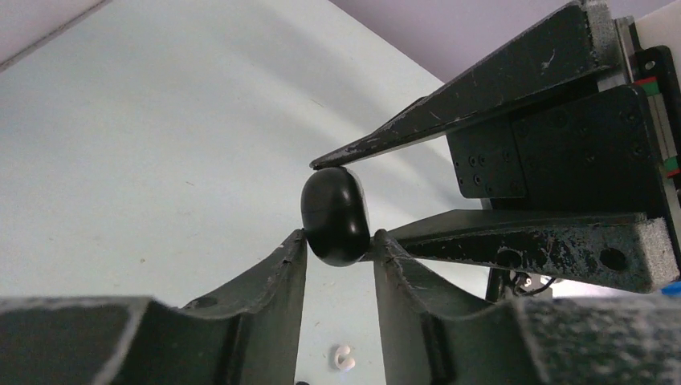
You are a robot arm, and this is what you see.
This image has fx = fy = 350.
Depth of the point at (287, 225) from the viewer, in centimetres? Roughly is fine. 46 centimetres
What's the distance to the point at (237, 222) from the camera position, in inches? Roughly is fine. 17 inches
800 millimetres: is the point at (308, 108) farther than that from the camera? no
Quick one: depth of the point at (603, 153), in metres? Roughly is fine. 0.11 metres
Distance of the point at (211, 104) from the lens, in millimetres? 484 millimetres
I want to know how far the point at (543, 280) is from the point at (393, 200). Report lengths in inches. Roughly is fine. 12 inches
